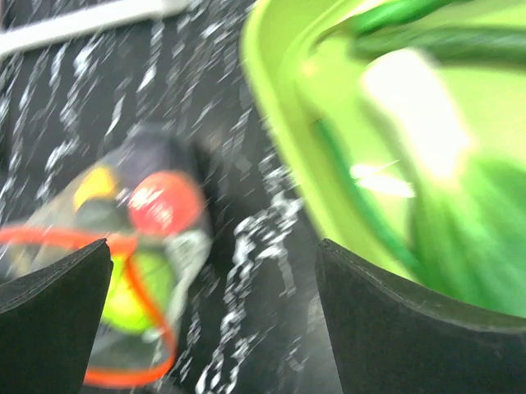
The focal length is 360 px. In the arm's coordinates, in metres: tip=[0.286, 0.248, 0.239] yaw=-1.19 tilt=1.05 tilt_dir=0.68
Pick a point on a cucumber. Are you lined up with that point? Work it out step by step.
Cucumber: pixel (524, 47)
Spot straight below the gripper: (317, 241)
Error right in the image ≈ 0.165 m
Error up in the image ≈ 0.146 m
Image right, in the arm's axes = (cos(yaw), sin(yaw)) = (cos(-1.19), sin(-1.19)) = (0.372, -0.928)
Image up, in the arm's axes = (-sin(yaw), cos(yaw)) = (0.928, 0.372)
Move = error right * image right + error up * image up = 0.165 * (0.372, -0.928) + 0.146 * (0.928, 0.372) = (0.197, -0.099) m
Goal = tip + move = (0.286, 0.248) + (0.197, -0.099) = (0.483, 0.149) m
Length of the move = sqrt(0.197^2 + (-0.099)^2) = 0.220 m
Lined up (within 0.02 m)? 0.220 >= 0.02, so no
